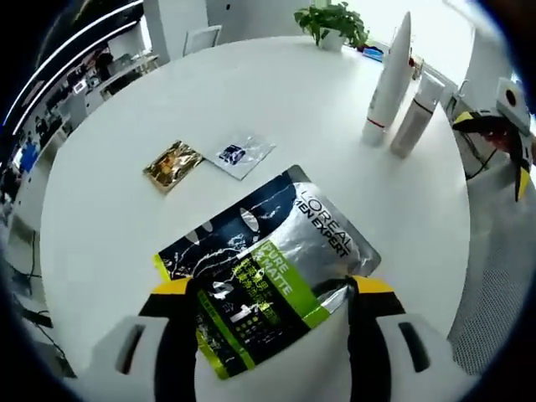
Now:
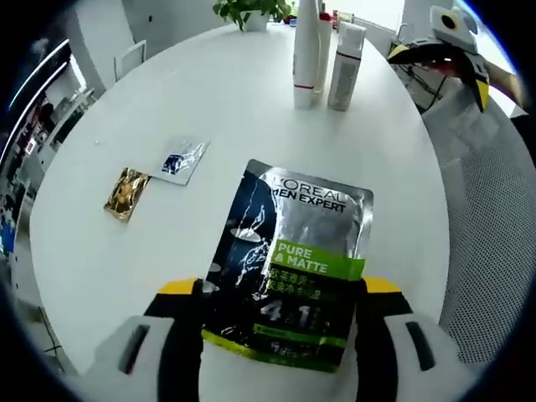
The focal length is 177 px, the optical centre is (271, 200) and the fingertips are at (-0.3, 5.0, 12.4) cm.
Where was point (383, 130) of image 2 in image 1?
[431, 187]
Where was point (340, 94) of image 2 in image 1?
[405, 141]
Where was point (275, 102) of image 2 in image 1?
[341, 127]
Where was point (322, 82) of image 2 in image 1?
[391, 123]
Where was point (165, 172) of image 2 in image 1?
[222, 159]
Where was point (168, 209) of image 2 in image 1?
[214, 197]
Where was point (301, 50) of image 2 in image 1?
[385, 88]
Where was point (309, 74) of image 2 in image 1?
[385, 113]
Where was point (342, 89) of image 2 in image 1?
[408, 136]
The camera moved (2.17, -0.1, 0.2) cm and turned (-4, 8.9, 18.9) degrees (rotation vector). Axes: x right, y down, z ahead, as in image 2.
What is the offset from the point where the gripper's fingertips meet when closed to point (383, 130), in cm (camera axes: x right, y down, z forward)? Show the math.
Match in image 1: (431, 187)
Lens distortion: too large to triangulate
Depth ≈ 19.3 cm
Right of the camera ≈ 15.3 cm
Down from the camera ≈ -9.6 cm
From the fingertips = (right, down, depth) − fingertips = (15.3, -9.6, 19.3) − (-0.3, 5.0, 12.4) = (15.6, -14.6, 6.9) cm
Would closing now pinch that exact spot? no
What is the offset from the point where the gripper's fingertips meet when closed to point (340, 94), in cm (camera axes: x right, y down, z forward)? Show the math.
Match in image 1: (405, 141)
Lens distortion: too large to triangulate
Depth ≈ 18.2 cm
Right of the camera ≈ 8.7 cm
Down from the camera ≈ -13.4 cm
From the fingertips = (right, down, depth) − fingertips = (8.7, -13.4, 18.2) − (-0.3, 5.0, 12.4) = (9.0, -18.4, 5.8) cm
Would closing now pinch that exact spot? no
